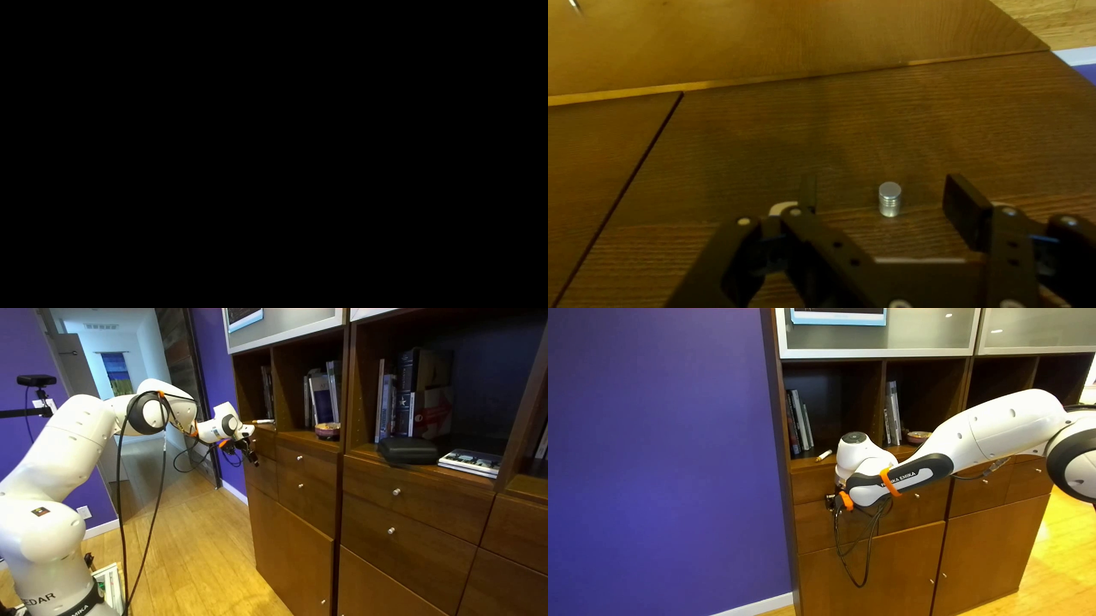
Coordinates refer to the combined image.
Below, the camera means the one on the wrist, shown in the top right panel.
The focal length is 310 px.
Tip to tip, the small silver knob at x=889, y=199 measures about 2 cm.
